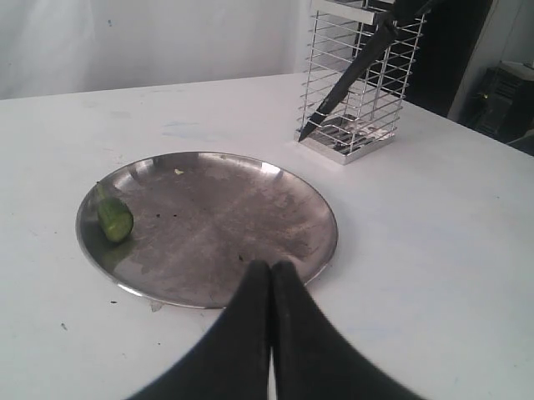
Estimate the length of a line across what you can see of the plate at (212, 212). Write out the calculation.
Actual span ≈ 25.8 cm
Edge pixels: (77, 230), (336, 230)
Apparent span = 336 − 77 = 259 px
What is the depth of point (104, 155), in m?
0.547
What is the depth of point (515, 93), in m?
2.288
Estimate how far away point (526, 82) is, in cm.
227.6
